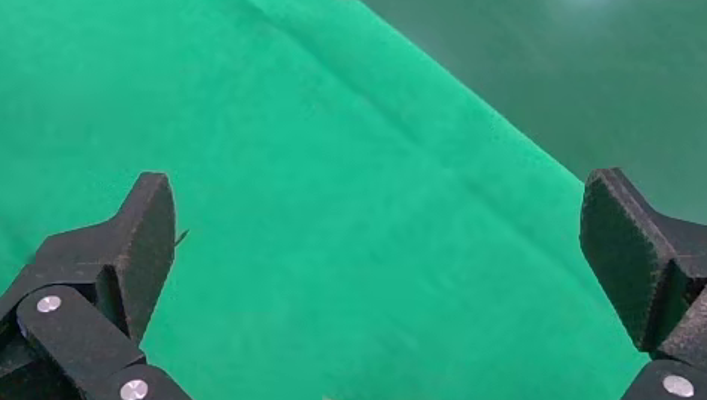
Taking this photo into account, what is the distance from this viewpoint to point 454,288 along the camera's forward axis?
1.679 feet

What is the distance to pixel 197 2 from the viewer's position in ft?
2.197

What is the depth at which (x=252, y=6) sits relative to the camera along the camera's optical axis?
65.8 cm

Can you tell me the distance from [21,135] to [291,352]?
34.1cm

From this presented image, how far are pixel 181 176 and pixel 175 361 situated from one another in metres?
0.161

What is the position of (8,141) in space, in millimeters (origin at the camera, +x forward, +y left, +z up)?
(608, 330, 56)

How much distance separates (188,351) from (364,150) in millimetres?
220

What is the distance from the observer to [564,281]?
0.504 m

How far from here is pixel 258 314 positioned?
20.46 inches

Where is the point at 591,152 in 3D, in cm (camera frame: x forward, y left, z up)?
(54.7, -19.9, 4.0)

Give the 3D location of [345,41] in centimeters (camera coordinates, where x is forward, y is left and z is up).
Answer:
(62.5, 0.8, 15.5)

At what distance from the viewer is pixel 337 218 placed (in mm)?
547

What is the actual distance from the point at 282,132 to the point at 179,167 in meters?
0.098

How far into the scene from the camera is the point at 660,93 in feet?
1.847

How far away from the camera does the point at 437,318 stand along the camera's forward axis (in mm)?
503

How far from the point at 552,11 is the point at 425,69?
5.40 inches

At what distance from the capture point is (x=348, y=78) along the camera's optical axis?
606mm

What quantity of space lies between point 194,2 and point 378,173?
0.287 meters
